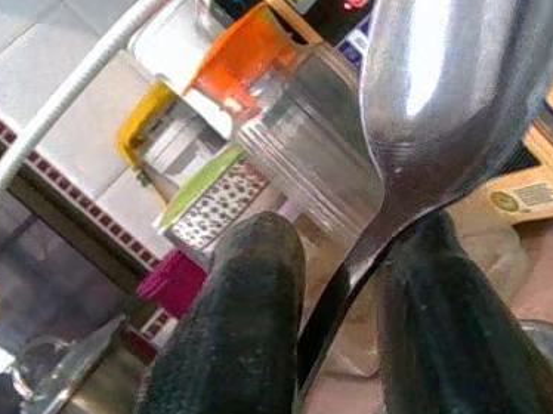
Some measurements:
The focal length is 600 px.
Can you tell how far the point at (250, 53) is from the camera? By my estimate, the point at (250, 53) is 0.368 m from the camera.
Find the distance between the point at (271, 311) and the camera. From the viewpoint of this photo, the point at (271, 311) is 0.071 m away.
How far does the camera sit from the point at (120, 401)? The depth at the point at (120, 401) is 0.657 m.
